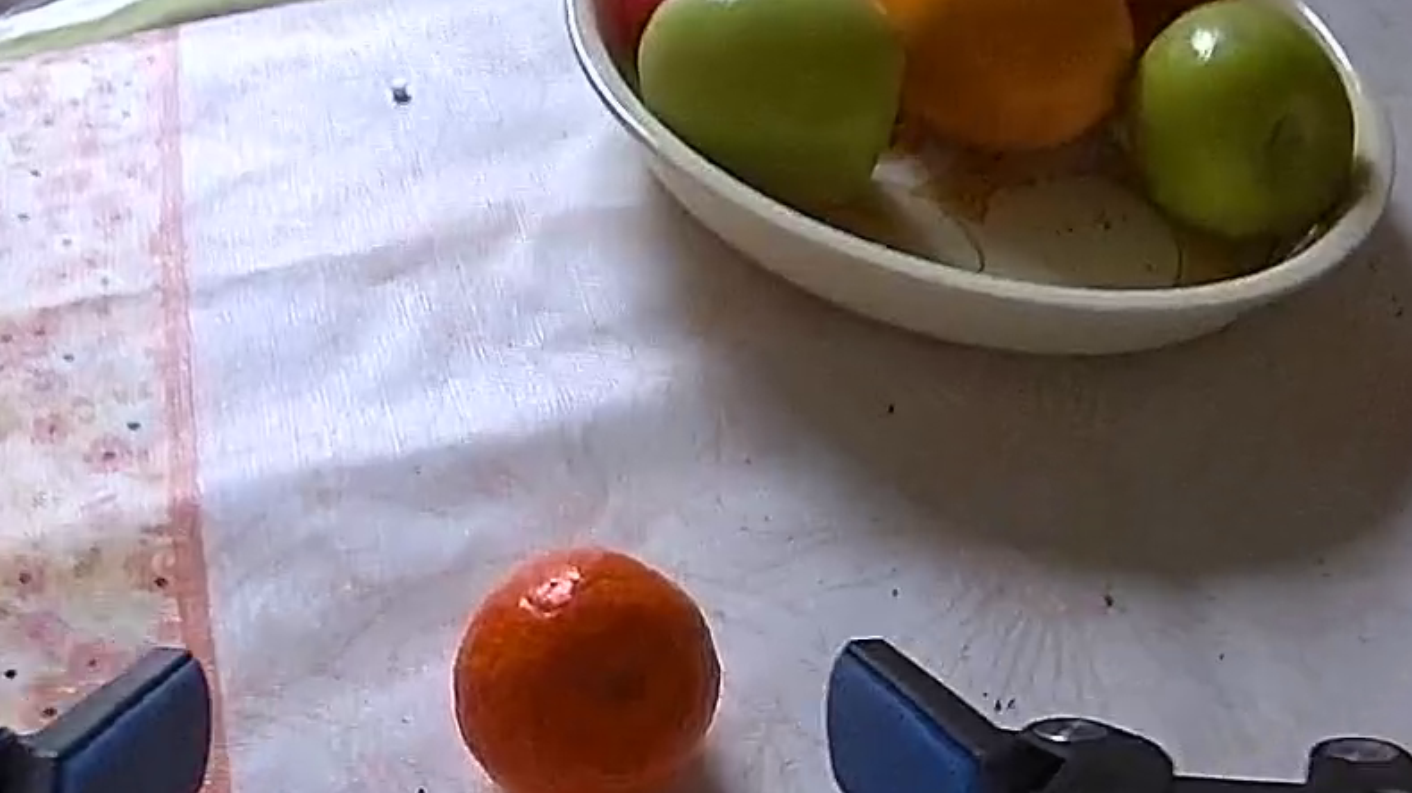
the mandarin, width About 3.9 cm, judging by the image.
